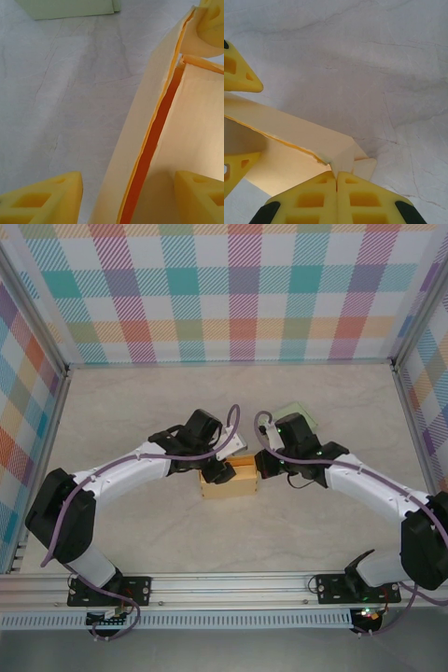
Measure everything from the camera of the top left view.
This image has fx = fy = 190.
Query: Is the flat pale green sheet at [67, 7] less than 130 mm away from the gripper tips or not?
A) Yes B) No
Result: B) No
